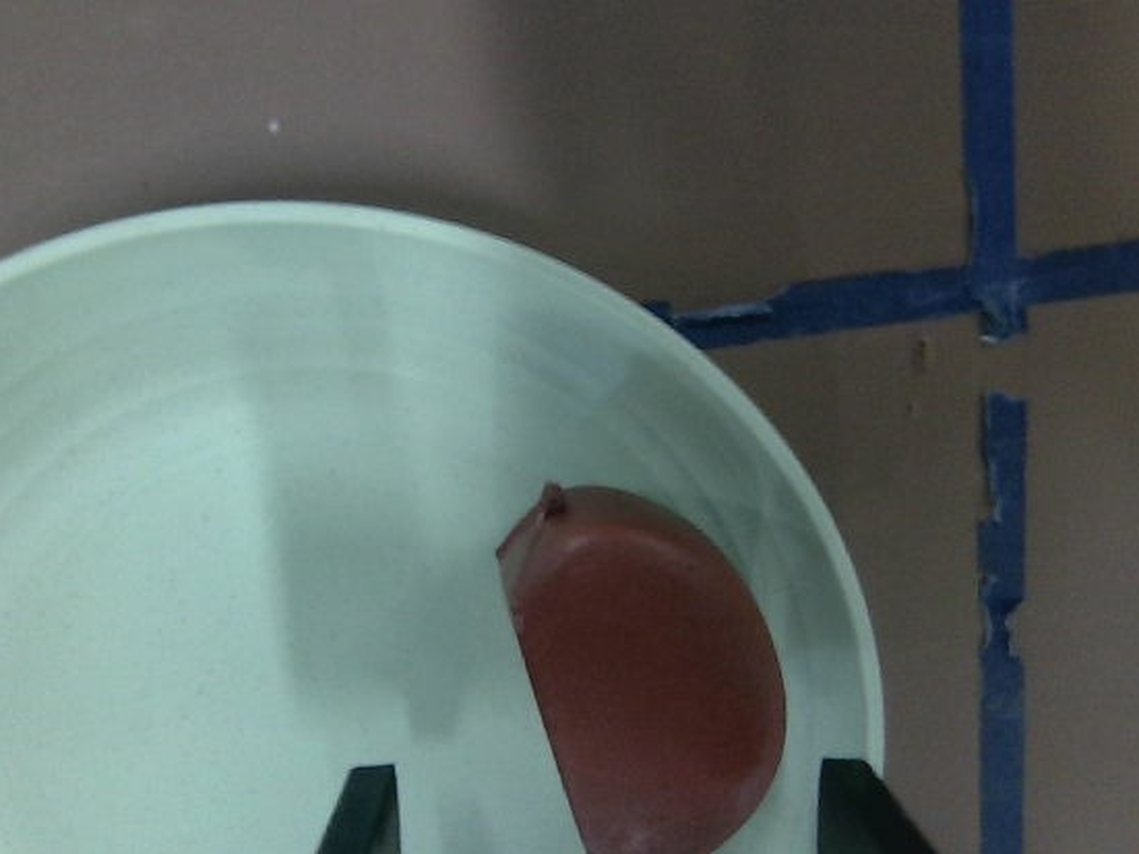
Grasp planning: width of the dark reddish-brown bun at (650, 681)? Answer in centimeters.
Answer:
about 3.8 centimeters
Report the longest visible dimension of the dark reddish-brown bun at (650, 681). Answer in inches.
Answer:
about 2.5 inches
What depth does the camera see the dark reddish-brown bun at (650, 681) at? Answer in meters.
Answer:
about 0.148 meters
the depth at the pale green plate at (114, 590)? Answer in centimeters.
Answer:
about 17.3 centimeters
